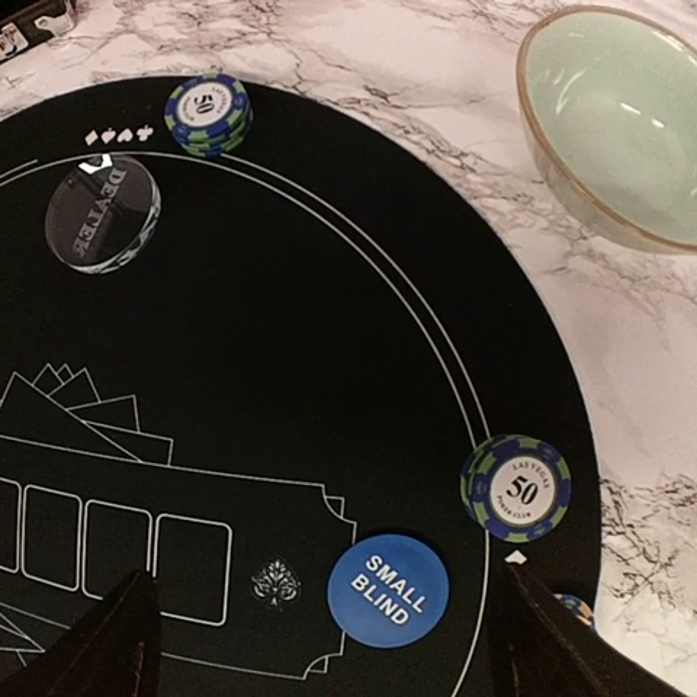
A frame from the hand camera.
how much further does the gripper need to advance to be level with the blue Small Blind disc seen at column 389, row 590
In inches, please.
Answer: Roughly 2.3 in.
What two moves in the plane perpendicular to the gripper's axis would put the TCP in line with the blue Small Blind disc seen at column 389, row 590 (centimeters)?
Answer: Shift 2.7 cm right and 7.8 cm down.
